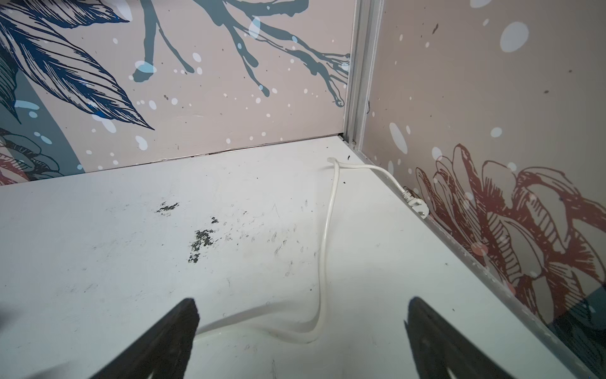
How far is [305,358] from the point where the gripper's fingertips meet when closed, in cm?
11.1

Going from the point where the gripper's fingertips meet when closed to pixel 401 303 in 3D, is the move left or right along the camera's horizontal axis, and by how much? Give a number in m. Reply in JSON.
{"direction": "right", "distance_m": 0.096}

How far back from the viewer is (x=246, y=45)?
393 millimetres

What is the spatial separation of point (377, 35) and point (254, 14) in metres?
0.228

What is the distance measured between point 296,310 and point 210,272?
0.101 m

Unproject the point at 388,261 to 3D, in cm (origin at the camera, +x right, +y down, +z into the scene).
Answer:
(9.6, 7.9, 23.8)

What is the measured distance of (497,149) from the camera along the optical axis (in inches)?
9.21

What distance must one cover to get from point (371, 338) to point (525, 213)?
0.203 metres

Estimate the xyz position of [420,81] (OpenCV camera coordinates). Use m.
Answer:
(0.177, -0.146, 0.319)

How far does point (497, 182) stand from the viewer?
0.790ft

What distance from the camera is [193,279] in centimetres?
22.4

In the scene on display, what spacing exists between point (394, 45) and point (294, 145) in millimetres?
244

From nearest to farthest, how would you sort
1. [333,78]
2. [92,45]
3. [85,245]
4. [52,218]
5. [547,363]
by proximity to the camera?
[547,363] → [85,245] → [52,218] → [92,45] → [333,78]

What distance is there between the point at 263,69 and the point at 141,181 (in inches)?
11.48

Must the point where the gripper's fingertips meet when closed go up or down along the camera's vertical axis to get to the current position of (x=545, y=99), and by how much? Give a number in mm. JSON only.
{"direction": "up", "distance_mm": 123}

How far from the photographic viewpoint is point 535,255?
0.222m

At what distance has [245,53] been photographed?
1.313 feet

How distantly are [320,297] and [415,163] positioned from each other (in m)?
0.270

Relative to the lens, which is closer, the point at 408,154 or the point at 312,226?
the point at 312,226

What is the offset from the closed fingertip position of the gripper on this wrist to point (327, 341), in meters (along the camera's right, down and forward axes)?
(0.023, 0.073, 0.085)

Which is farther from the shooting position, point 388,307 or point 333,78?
point 333,78

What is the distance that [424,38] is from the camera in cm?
30.0

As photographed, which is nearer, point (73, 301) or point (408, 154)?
point (73, 301)

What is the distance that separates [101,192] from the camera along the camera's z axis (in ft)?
1.109

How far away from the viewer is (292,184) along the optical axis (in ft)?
1.149

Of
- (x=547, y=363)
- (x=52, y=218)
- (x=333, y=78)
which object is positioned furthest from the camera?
(x=333, y=78)

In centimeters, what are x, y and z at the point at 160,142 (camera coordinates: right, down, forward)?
(-29.0, -8.4, 43.4)
